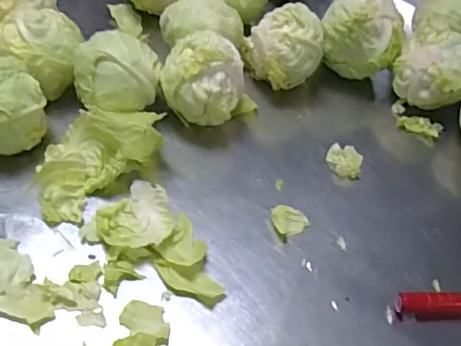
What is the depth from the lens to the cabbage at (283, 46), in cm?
77.6
